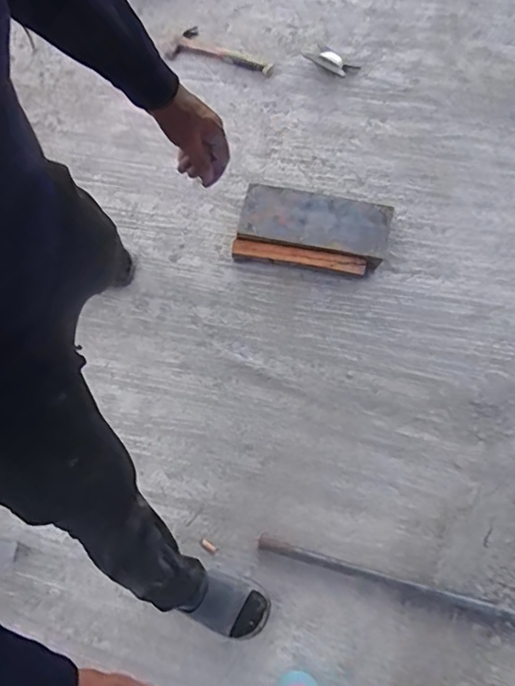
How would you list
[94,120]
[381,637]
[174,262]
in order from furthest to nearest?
1. [94,120]
2. [174,262]
3. [381,637]

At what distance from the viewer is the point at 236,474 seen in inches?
43.35

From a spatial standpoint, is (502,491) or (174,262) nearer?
(502,491)

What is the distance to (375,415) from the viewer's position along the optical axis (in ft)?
3.729

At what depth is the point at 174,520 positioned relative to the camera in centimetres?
106.6

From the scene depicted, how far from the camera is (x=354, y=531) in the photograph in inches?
41.06

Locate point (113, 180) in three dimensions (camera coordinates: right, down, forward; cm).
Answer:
(-36.9, -41.4, 131.9)

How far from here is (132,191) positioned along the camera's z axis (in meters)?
1.307

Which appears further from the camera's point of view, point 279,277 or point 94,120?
point 94,120

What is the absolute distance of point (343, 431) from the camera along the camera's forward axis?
1.127 metres

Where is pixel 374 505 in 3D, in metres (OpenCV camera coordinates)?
(0.242, 0.337, 1.070)

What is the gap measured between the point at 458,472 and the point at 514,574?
211 millimetres

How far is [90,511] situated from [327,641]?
60.5cm

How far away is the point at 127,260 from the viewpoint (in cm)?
120.5

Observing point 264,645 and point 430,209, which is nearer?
point 264,645

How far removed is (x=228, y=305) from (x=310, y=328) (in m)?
0.199

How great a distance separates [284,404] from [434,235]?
55.2cm

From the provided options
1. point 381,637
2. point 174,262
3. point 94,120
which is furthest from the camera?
point 94,120

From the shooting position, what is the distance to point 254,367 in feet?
3.838

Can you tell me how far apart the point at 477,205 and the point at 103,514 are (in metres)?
1.093

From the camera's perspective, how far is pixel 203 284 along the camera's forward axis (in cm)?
122.8

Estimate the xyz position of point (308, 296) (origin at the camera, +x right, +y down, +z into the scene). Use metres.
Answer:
(0.121, -0.108, 1.210)

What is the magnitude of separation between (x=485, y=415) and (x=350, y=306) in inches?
14.89
